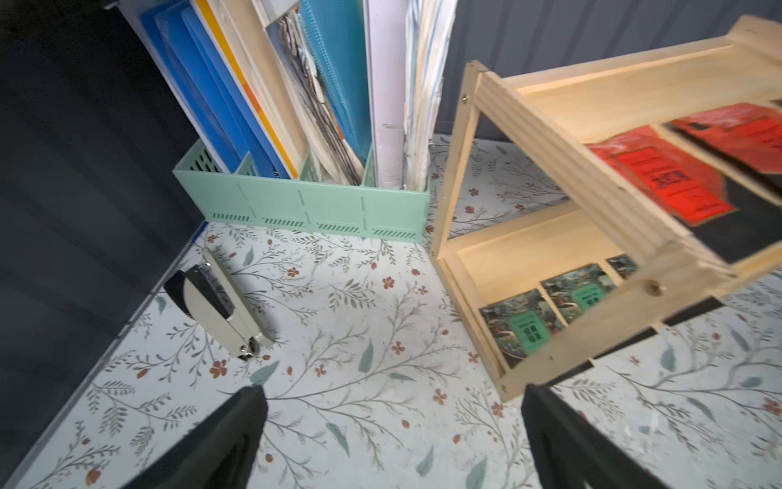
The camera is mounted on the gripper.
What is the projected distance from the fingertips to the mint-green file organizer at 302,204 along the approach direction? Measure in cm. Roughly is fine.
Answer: Something like 28 centimetres.
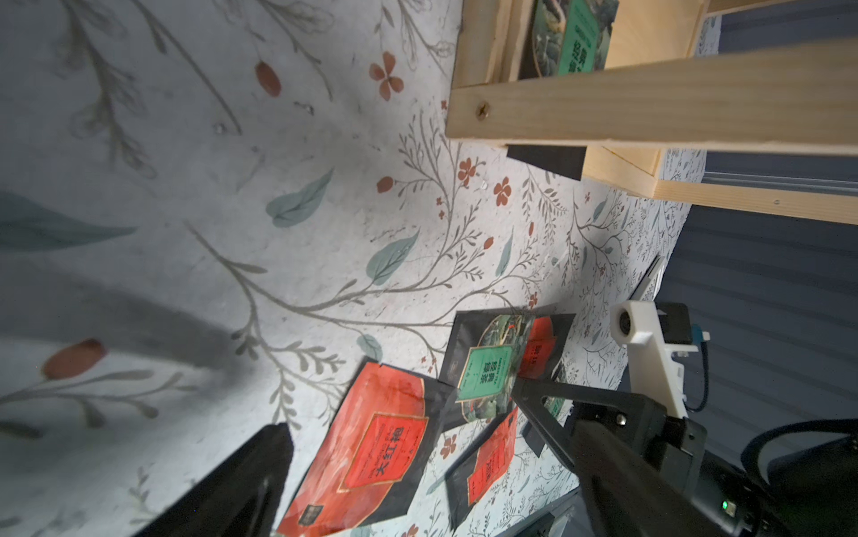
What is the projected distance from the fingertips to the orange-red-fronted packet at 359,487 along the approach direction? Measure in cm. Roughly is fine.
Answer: Something like 3 centimetres.
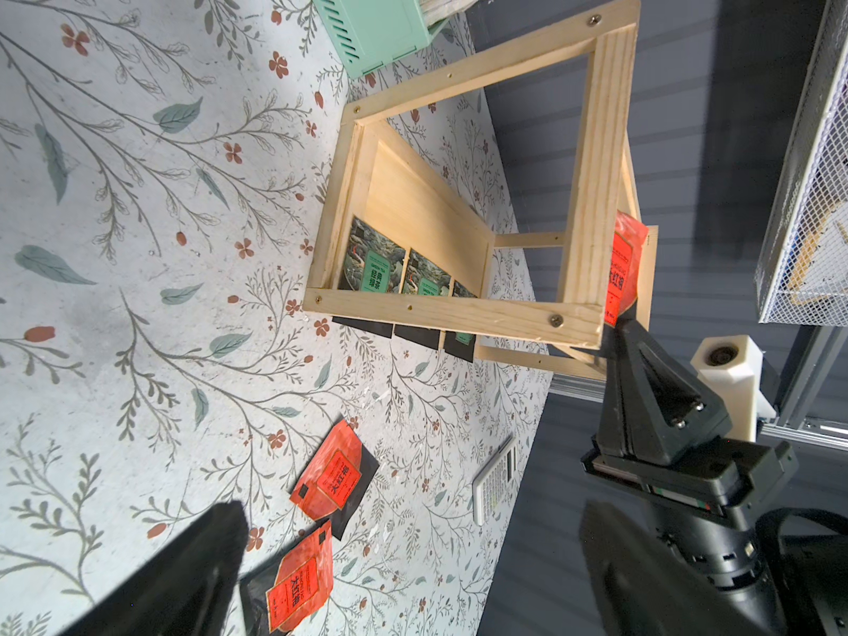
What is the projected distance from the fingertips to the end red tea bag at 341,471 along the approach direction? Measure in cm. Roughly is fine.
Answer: Something like 19 centimetres.
